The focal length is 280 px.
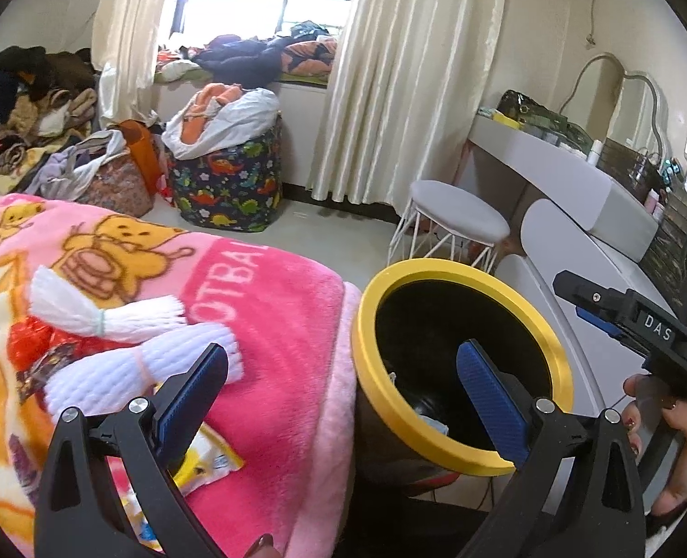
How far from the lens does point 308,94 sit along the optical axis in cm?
111.5

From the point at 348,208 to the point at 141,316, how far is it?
139.5 cm

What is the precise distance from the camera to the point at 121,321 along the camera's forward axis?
162mm

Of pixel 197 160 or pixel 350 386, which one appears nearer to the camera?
pixel 350 386

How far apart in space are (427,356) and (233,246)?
315 millimetres

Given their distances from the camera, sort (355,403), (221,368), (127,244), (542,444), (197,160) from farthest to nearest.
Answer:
(197,160)
(127,244)
(355,403)
(221,368)
(542,444)

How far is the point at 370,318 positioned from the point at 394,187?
1190mm

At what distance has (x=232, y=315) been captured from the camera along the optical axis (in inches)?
9.80

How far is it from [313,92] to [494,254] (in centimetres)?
104.8

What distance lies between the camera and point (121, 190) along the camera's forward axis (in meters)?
0.935

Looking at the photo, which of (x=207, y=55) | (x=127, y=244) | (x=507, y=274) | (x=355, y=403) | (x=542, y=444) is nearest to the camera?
(x=542, y=444)

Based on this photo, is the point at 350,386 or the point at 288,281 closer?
the point at 350,386

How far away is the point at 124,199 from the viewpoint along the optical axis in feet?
3.170

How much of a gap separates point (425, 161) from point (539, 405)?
1262 millimetres

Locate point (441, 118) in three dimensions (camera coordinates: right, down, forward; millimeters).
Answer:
(424, -681, 1014)

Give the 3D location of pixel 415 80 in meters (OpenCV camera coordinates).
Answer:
(0.318, -0.865, 0.981)

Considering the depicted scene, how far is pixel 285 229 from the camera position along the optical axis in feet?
4.164

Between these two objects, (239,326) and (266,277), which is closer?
(239,326)

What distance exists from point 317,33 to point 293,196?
36.30 inches

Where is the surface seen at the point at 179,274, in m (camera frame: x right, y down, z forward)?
(-0.176, -0.004, 0.267)

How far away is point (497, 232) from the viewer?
721 mm

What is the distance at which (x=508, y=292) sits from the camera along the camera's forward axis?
13.33 inches

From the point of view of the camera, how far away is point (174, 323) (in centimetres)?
18.6
